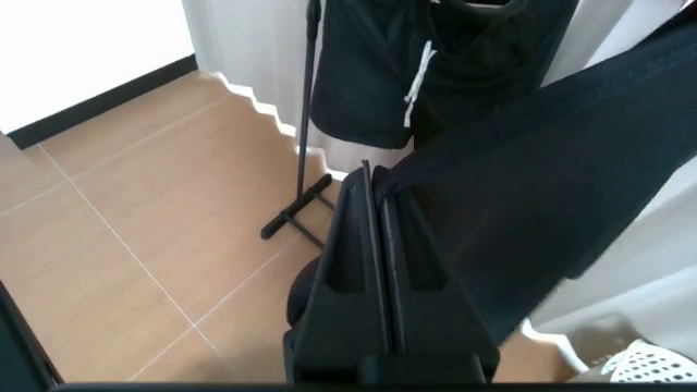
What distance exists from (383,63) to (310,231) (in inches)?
35.77

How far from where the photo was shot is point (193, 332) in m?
1.140

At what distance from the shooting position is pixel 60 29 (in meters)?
1.318

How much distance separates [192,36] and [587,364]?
2003 millimetres

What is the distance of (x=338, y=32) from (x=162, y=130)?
1.315 m

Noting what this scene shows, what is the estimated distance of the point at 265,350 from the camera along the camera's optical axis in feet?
3.758

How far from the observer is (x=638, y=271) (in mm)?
843

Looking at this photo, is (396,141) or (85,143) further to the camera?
(85,143)

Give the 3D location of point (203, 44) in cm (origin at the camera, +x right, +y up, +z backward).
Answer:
(-65.6, 70.0, -161.5)

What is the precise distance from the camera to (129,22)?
4.858ft

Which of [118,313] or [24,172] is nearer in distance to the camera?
[118,313]

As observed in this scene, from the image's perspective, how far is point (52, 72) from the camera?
1386 millimetres

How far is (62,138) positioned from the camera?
148.7 centimetres

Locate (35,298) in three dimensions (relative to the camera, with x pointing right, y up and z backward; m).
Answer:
(-0.999, -0.328, -1.125)

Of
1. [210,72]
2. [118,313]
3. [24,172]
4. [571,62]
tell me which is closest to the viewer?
[571,62]

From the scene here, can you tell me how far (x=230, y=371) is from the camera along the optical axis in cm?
109.0

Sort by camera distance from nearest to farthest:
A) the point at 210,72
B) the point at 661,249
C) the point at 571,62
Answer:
the point at 571,62
the point at 661,249
the point at 210,72

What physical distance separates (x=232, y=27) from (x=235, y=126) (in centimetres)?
44.6

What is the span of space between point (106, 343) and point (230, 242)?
0.489 metres

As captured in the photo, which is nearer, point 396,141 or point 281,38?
point 396,141

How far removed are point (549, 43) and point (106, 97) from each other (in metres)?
1.741

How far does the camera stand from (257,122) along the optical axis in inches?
68.29

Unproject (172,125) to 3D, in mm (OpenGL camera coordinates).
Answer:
(-802, 328, -1629)
